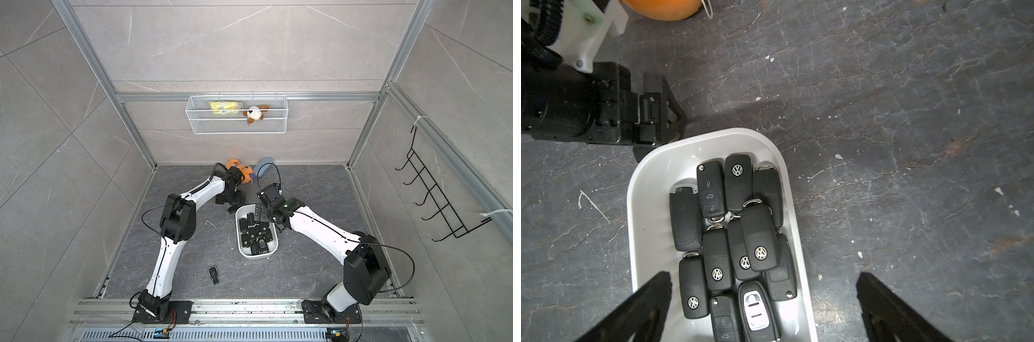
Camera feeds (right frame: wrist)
The distance from the gripper fingertips to the box at (645, 188) is what? (in mm)

~179 mm

